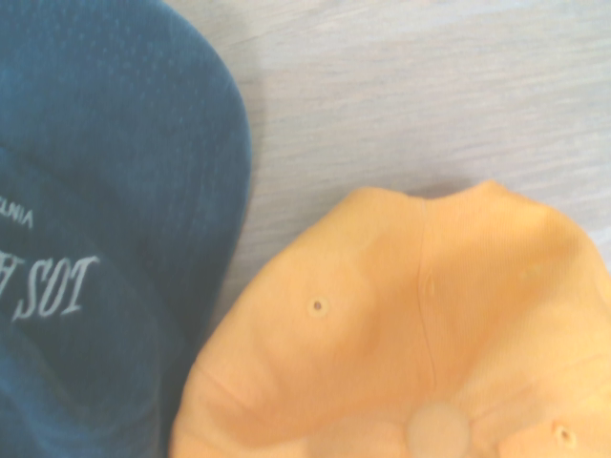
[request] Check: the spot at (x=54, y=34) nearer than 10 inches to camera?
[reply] yes
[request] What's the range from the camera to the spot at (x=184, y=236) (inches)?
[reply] 9.1 inches
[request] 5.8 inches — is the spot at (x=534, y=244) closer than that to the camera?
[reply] no
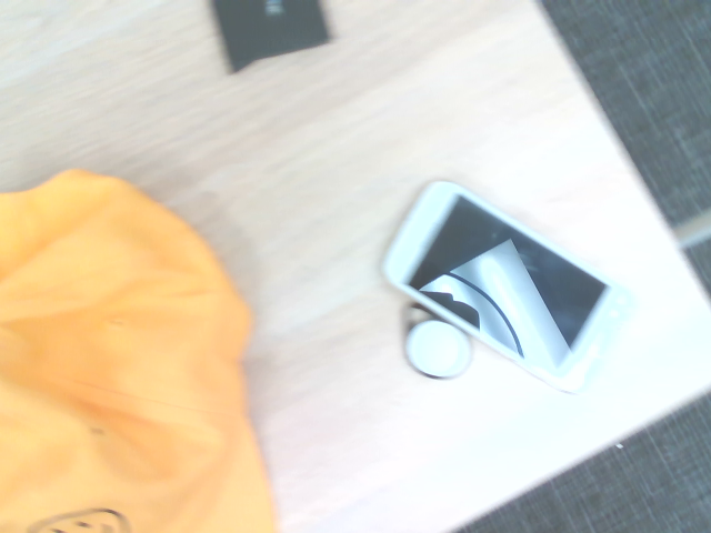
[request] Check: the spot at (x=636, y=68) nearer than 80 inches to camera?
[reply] yes
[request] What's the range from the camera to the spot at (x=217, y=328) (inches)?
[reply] 13.2 inches
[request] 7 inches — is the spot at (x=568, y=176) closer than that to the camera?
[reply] no
